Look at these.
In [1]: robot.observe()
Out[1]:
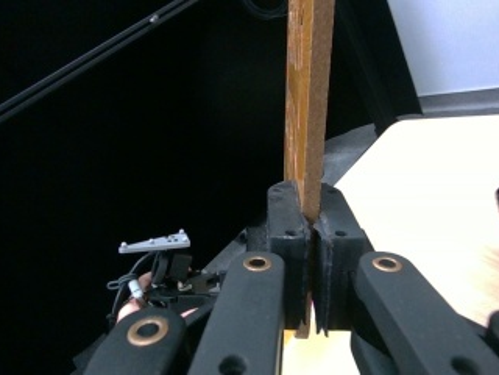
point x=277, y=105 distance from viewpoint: 149 centimetres
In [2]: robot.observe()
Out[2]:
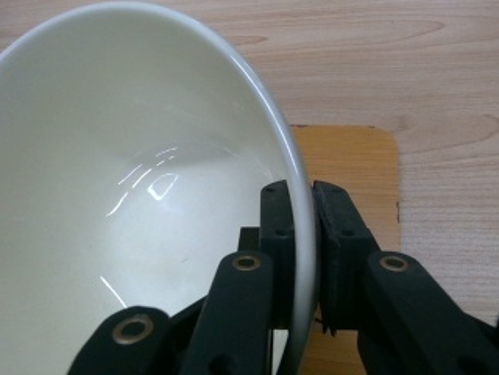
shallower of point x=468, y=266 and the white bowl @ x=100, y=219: point x=468, y=266
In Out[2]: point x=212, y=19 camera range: 21 centimetres
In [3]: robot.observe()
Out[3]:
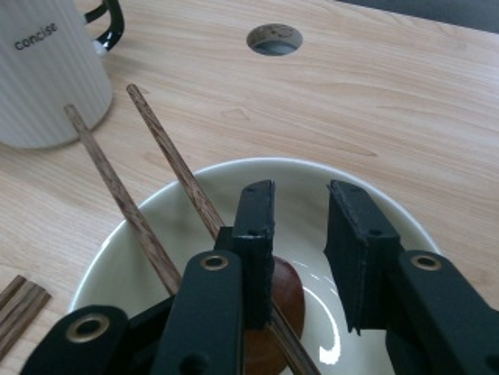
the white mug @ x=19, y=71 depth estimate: 19 centimetres
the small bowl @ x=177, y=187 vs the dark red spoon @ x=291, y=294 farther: the dark red spoon
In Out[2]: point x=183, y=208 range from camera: 17 centimetres
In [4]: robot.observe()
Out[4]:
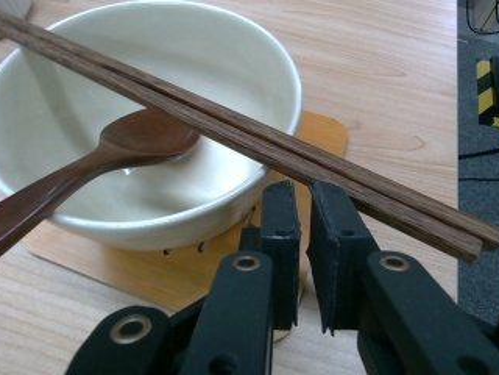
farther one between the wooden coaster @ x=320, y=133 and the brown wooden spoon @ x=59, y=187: the wooden coaster
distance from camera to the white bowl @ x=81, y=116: 17 centimetres
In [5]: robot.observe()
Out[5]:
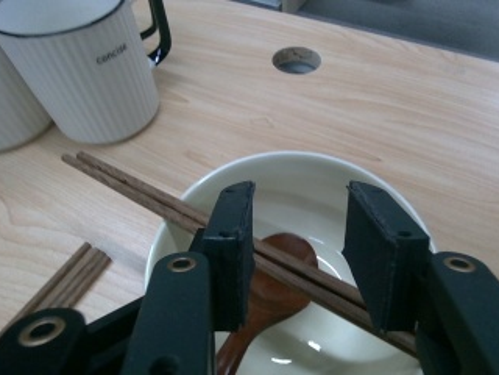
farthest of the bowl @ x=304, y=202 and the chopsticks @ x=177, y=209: the bowl
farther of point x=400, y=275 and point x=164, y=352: point x=400, y=275
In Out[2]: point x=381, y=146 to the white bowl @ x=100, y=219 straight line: 14 centimetres
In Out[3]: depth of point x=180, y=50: 30 centimetres
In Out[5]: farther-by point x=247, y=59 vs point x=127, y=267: 13 centimetres
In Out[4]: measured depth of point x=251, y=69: 17 centimetres
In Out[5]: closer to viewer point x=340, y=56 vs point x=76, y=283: point x=76, y=283
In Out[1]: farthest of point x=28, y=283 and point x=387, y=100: point x=387, y=100
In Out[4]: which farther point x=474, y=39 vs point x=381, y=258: point x=474, y=39
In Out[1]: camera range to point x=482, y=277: 30 centimetres
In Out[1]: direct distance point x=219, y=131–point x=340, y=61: 67 centimetres
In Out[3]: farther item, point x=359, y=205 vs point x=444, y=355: point x=359, y=205
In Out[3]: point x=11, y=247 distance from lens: 20 centimetres
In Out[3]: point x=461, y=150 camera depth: 22 centimetres
